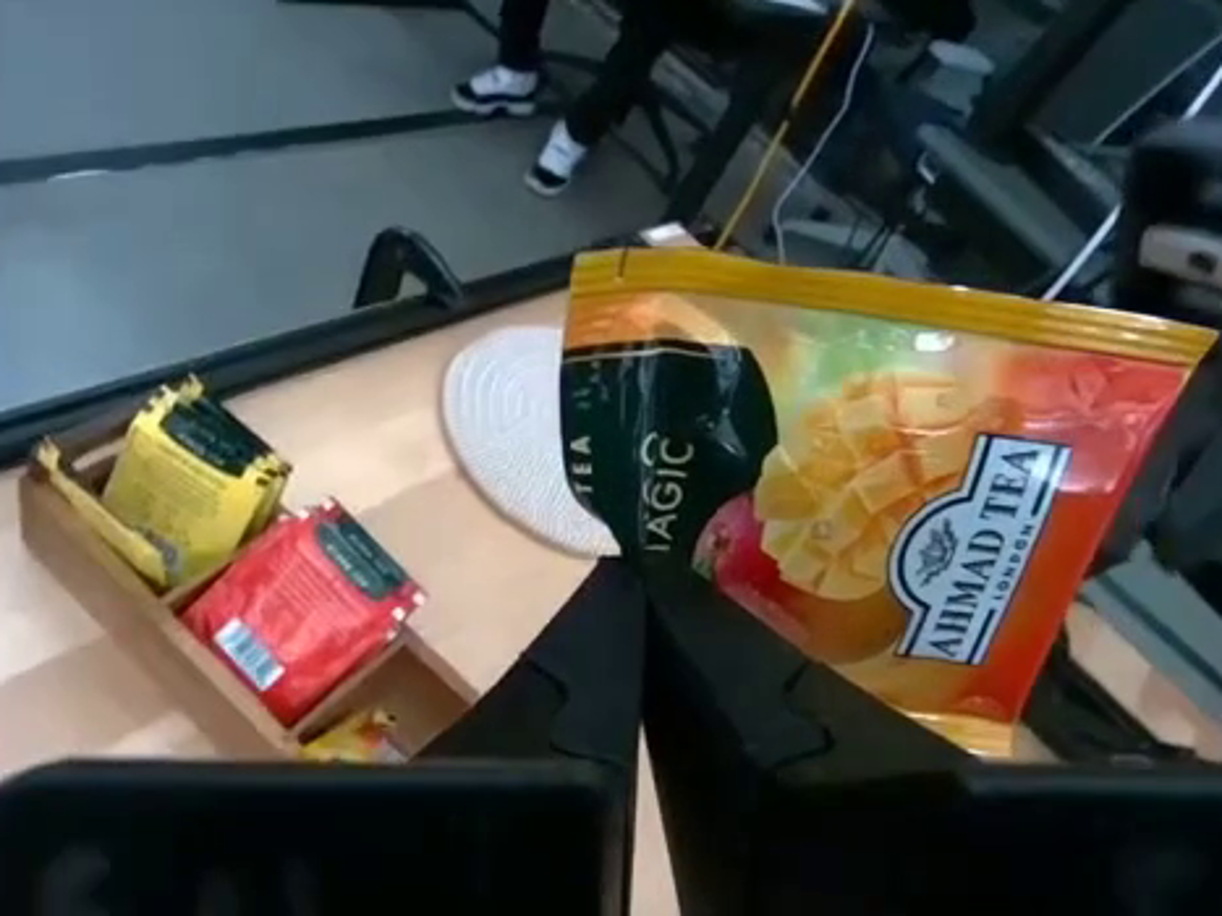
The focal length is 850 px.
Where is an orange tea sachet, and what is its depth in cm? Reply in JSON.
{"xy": [893, 498], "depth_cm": 10.9}
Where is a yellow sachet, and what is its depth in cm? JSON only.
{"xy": [194, 477], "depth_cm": 37.1}
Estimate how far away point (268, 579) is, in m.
0.361
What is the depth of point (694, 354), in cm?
10.3
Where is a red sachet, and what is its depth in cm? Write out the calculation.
Position in the image: (312, 598)
Edges: (239, 674), (374, 539)
Apparent size = sqrt((374 - 239)^2 + (674 - 539)^2) = 191 px
Physical size ≈ 7.9 cm
Distance from the camera = focal length * physical size / apparent size = 850 * 7.9 / 191 = 35.2 cm
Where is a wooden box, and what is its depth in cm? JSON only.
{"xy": [210, 660], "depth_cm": 34.0}
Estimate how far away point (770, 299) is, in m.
0.103
